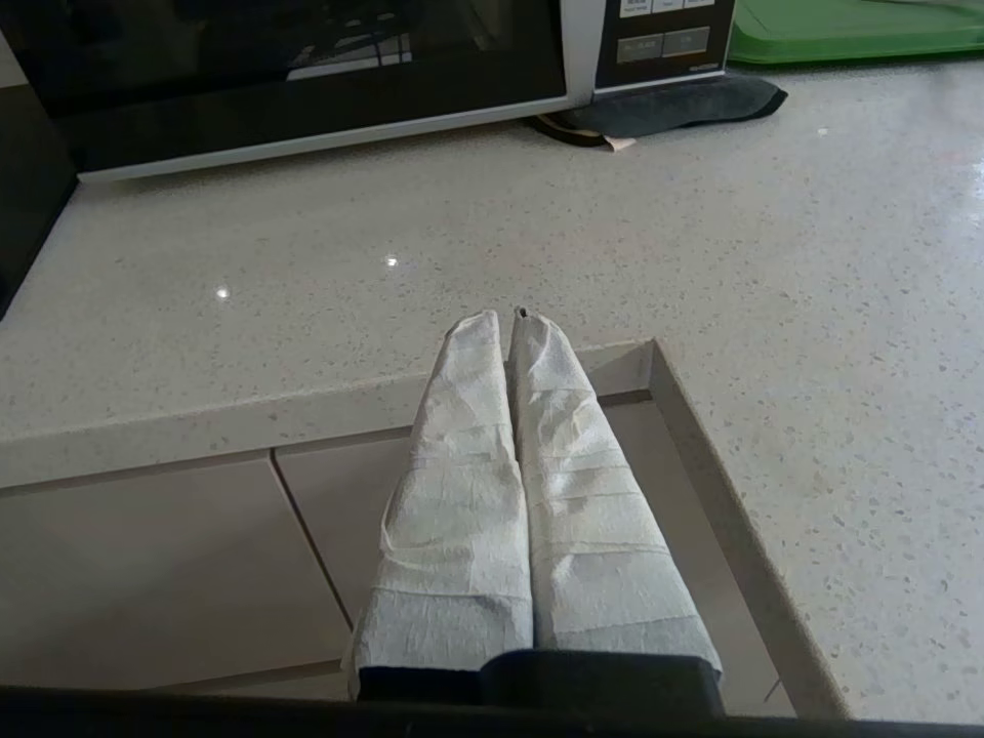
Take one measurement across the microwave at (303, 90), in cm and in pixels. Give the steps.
True size ≈ 41.3 cm
Endpoints: (34, 90), (629, 90)
Size in the image = 629 − 34 = 595 px
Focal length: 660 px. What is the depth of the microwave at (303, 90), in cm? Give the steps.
Depth = focal length × true size / size in the image = 660 × 41.3 / 595 = 45.8 cm
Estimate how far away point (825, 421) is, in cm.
29.9
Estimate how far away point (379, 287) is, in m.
0.397
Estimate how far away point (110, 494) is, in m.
0.367
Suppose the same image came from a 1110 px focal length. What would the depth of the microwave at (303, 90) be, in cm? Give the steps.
Depth = focal length × true size / size in the image = 1110 × 41.3 / 595 = 77.0 cm
